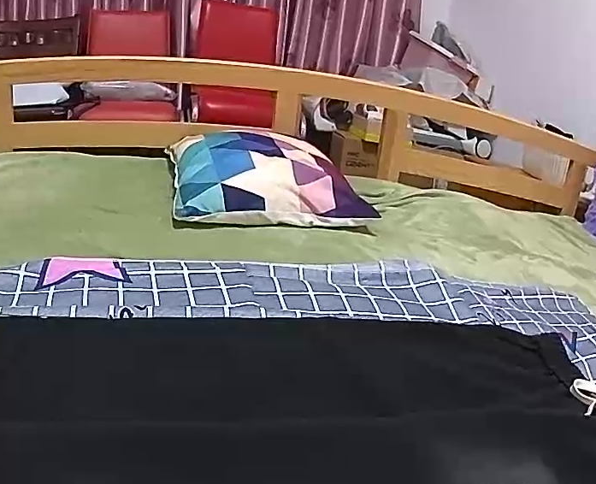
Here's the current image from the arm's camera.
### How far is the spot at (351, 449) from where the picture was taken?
Roughly 399 millimeters.

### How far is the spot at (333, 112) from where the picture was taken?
Roughly 2102 millimeters.

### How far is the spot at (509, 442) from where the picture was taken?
Roughly 443 millimeters.

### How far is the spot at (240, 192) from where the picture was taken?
Roughly 890 millimeters.

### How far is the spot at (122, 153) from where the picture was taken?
Roughly 1150 millimeters.

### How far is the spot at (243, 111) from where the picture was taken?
Roughly 1974 millimeters.

